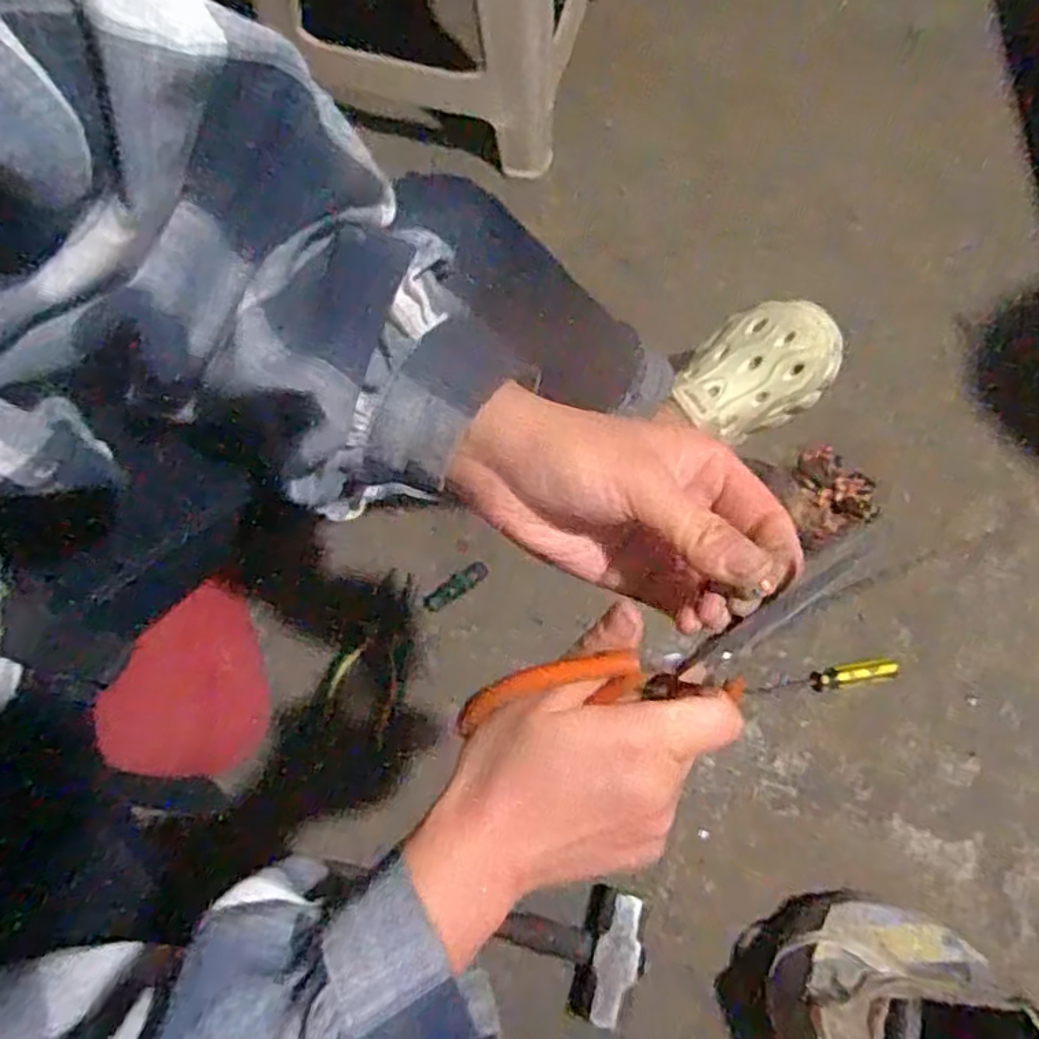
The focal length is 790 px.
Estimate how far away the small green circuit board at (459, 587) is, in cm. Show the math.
Edges: (424, 609), (486, 564)
True size across the view ≈ 8.0 cm
Size in the image = √((486 - 424)² + (609 - 564)²) = 77 px
Depth = focal length · true size / size in the image = 790 · 8.0 / 77 = 82.1 cm
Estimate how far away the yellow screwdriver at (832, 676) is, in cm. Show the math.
Edges: (748, 694), (899, 664)
True size across the view ≈ 15.3 cm
Size in the image = √((899 - 748)² + (694 - 664)²) = 154 px
Depth = focal length · true size / size in the image = 790 · 15.3 / 154 = 78.5 cm
